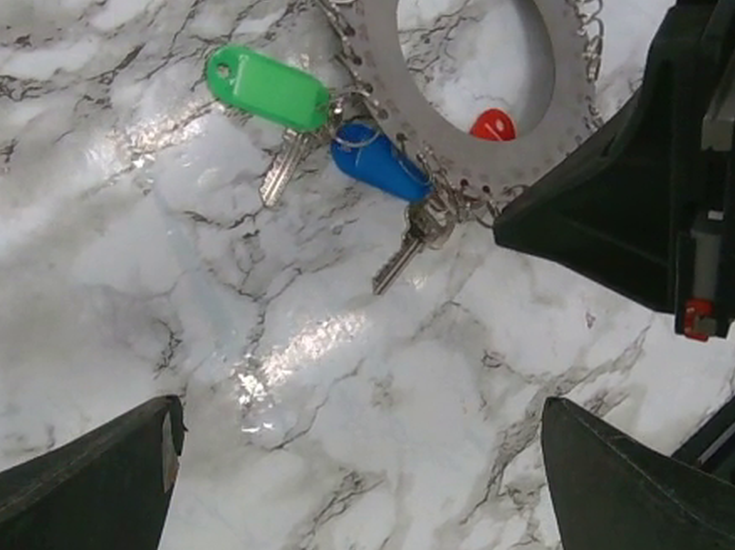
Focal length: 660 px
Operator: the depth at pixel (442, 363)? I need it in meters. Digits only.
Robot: 0.302
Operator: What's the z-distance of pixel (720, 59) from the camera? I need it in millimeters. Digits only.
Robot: 158
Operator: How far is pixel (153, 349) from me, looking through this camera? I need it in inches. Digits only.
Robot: 9.5
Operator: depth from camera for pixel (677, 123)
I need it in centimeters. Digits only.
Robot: 17.2
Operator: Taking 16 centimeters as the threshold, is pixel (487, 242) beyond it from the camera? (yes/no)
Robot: Yes.
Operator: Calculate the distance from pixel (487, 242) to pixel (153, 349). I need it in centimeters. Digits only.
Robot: 16.0
